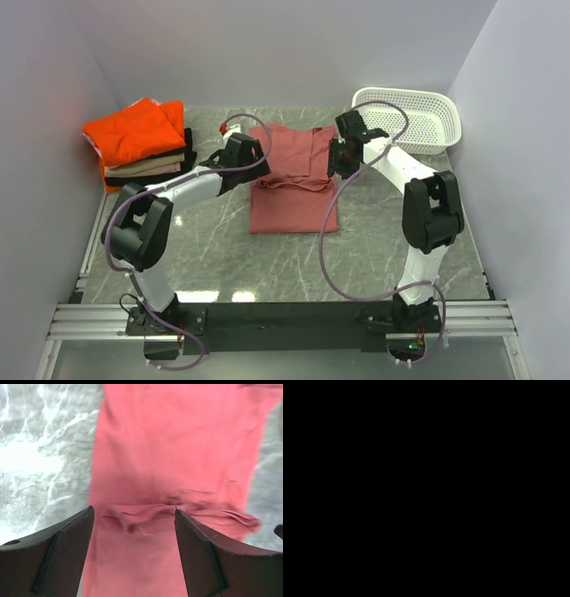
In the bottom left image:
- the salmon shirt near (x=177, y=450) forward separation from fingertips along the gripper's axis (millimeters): 132
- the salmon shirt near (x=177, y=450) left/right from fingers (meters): right 0.059
